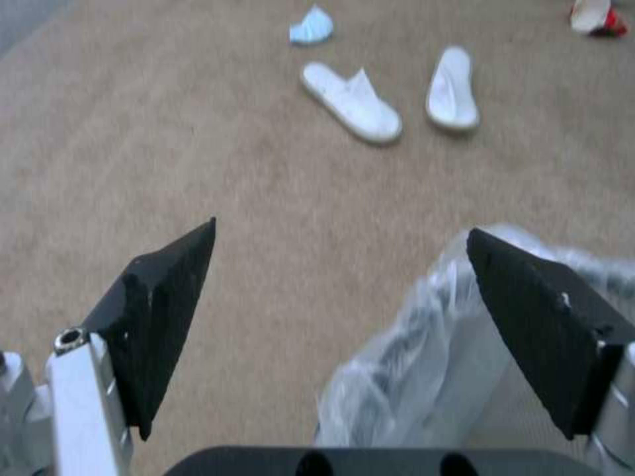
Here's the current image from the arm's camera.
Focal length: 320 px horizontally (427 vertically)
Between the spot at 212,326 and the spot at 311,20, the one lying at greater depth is the spot at 311,20.
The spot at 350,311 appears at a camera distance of 44.6 cm.
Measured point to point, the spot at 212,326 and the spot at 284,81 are 47.9 cm apart.
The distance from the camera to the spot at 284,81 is 73.8 cm.
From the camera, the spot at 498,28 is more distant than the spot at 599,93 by 16.2 cm.
